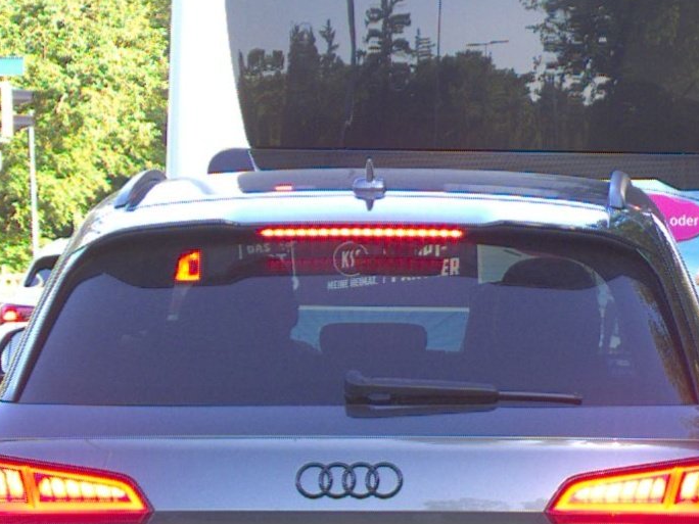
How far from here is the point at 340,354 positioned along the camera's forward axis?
6.68m

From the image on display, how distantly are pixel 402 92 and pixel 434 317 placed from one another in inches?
228

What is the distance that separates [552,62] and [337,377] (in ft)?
19.0

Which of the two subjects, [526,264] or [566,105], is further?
[566,105]

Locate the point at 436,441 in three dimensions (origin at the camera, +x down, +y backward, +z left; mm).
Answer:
(336, -6602, -164)

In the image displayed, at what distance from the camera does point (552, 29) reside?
1234cm

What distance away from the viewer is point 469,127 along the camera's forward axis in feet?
40.5

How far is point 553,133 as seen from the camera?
1231 centimetres

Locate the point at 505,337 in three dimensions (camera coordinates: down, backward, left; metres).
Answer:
(0.15, -6.81, -0.30)

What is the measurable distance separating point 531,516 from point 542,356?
0.32 meters

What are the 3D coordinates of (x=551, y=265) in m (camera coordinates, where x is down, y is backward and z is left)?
(0.01, -6.98, -0.40)

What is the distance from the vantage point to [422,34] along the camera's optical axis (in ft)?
40.2

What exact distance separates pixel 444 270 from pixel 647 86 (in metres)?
5.53

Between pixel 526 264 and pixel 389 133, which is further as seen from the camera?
pixel 389 133

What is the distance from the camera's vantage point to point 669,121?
40.3 feet

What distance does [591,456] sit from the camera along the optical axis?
21.8 feet

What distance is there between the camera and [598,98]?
486 inches

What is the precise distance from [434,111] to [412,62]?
0.19 meters

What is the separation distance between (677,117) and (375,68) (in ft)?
3.54

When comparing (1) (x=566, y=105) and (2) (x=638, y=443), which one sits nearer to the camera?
(2) (x=638, y=443)

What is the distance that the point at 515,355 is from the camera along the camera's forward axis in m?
6.65
